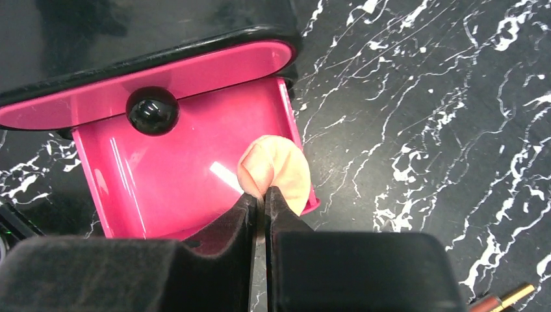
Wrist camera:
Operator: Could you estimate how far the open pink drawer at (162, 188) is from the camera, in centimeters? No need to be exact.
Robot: The camera is 26 centimeters from the open pink drawer at (162, 188).
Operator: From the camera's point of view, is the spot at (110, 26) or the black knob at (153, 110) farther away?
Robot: I'd go with the black knob at (153, 110).
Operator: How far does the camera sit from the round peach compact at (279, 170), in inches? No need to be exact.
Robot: Looks like 6 inches.
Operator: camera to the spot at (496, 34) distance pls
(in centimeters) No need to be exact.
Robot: It's about 32 centimeters away.
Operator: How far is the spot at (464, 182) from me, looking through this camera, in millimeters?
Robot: About 313 millimeters.
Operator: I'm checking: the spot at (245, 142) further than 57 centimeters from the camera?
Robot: no
